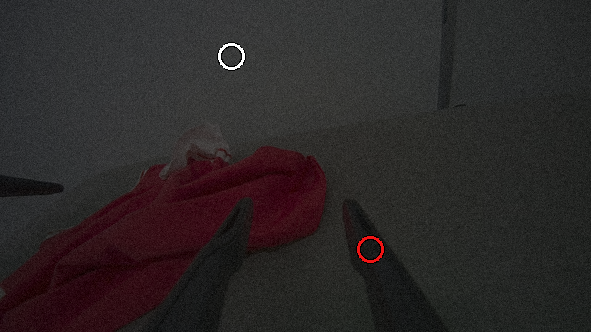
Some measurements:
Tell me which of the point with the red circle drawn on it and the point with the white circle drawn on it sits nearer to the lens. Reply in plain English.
Of the point with the red circle drawn on it and the point with the white circle drawn on it, the lower depth value goes to the point with the red circle drawn on it.
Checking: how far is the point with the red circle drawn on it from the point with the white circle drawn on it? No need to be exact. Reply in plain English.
The direct distance between the point with the red circle drawn on it and the point with the white circle drawn on it works out to 0.55 m.
